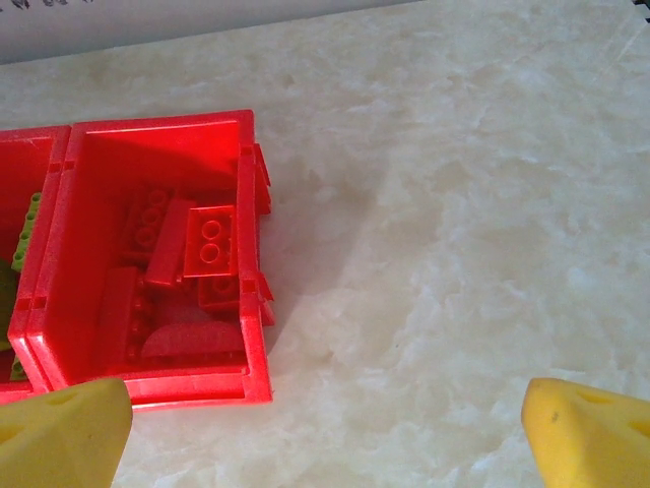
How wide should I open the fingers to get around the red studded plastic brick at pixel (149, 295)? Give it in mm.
Around 131 mm

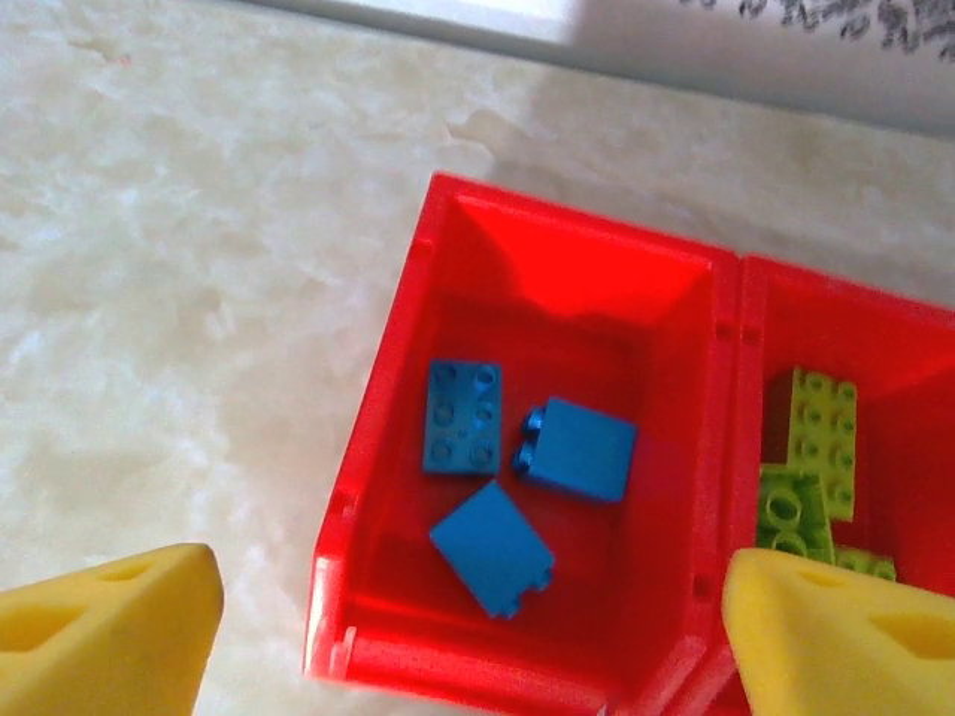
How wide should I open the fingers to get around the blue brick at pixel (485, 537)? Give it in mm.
Around 32 mm

